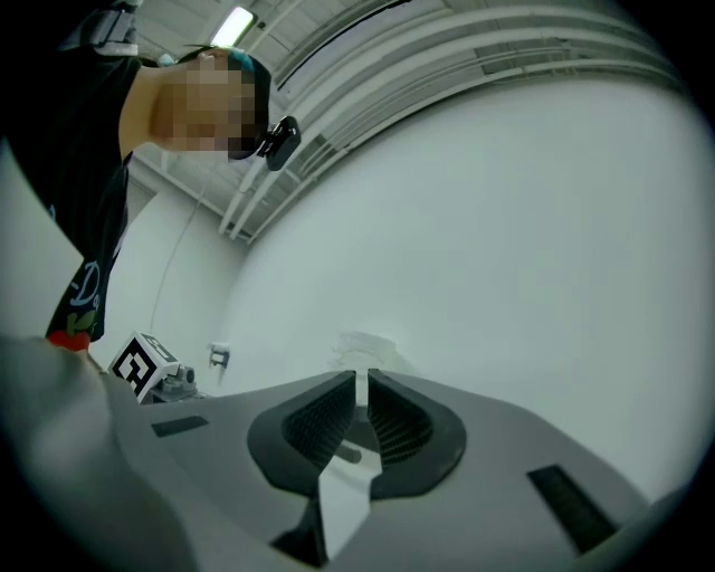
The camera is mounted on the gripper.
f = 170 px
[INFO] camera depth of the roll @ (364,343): 24cm
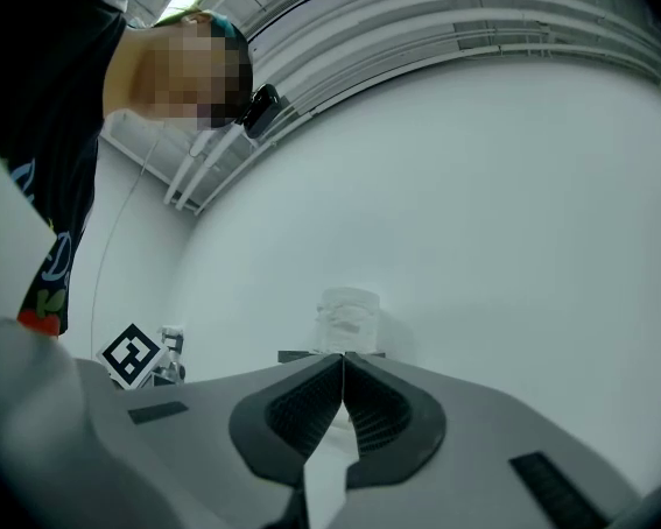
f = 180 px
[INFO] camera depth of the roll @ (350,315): 25cm
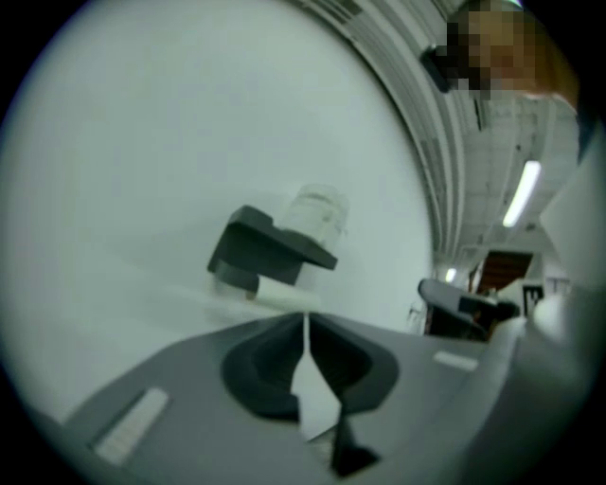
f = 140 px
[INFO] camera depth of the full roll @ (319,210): 21cm
